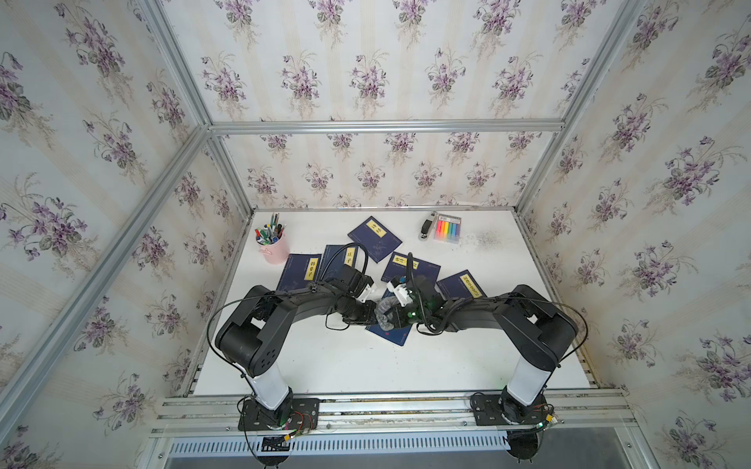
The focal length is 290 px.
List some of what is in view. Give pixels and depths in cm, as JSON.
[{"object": "clear box of highlighters", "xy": [448, 228], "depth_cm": 115.9}, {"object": "grey black stapler", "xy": [427, 229], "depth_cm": 110.1}]
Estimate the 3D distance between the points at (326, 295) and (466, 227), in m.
0.74
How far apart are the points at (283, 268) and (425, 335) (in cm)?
55.7
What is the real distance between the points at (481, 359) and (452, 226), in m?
0.52
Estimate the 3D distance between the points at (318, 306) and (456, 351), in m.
0.48
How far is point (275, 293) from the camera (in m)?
0.53
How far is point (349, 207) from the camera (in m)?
1.27
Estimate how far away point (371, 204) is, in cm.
126.0
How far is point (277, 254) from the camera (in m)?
1.00
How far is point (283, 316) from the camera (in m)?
0.52
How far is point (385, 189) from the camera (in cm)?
122.2
